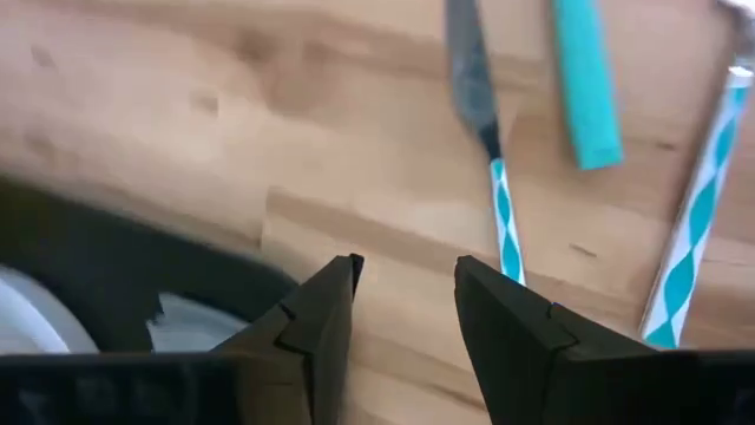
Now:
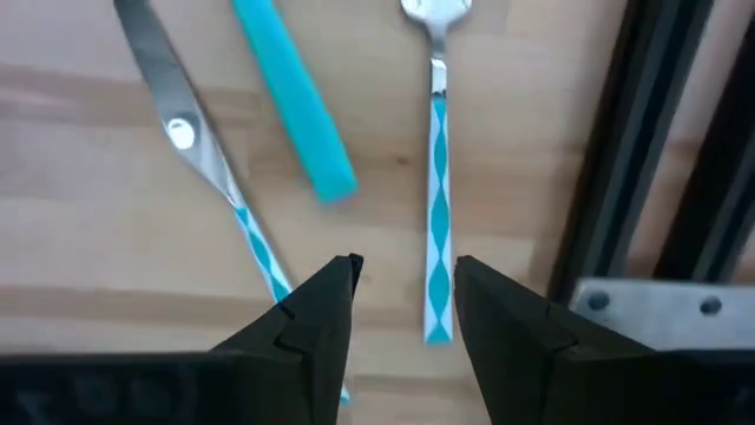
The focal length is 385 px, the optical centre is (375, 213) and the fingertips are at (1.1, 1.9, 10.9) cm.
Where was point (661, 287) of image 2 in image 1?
out of view
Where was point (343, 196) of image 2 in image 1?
[604, 167]
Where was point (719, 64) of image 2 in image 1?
out of view
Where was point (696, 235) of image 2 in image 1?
out of view
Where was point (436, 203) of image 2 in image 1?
[700, 193]
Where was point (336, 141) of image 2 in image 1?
[610, 113]
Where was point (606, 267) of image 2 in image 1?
out of view
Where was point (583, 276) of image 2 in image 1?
out of view
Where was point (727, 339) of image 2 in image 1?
out of view
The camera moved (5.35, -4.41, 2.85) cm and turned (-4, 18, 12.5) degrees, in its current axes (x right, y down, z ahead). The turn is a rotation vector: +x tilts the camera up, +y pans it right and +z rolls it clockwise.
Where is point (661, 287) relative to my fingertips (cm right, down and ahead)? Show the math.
In image 1: out of view, so can't triangulate
Depth ≈ 18.6 cm
Right of the camera ≈ 14.0 cm
Down from the camera ≈ 3.6 cm
Offset = (right, down, depth) − fingertips = (14.0, 3.6, 18.6) − (1.1, 1.9, 10.9) = (12.9, 1.7, 7.7) cm
Between the fingers? no
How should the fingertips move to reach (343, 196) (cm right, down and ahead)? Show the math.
In image 1: (604, 167)
Lens distortion: small
Corrected for the turn = (604, 167) rotated by (4, -18, -12.5) degrees = (449, 115)
Shift in x = 449 − 343 = 106 px
Pixels from centre = 449 − 375 = 74 px
Depth = (focal length × move right − pixels from centre × move ahead) ÷ shift = (385 × 5.35 − 74 × 2.85) ÷ 106 = (2059.75 − 210.9) ÷ 106 = 1848.85 ÷ 106 = 17.4 cm
Right of the camera = (x − centre x) × depth ÷ focal length = (343 − 375) × 17.4 ÷ 385 = -1.4 cm
Down from the camera = (y − centre y) × depth ÷ focal length = (196 − 213) × 17.4 ÷ 385 = -0.8 cm
Offset = (right, down, depth) − fingertips = (-1.4, -0.8, 17.4) − (1.1, 1.9, 10.9) = (-2.5, -2.7, 6.5) cm
Between the fingers? no
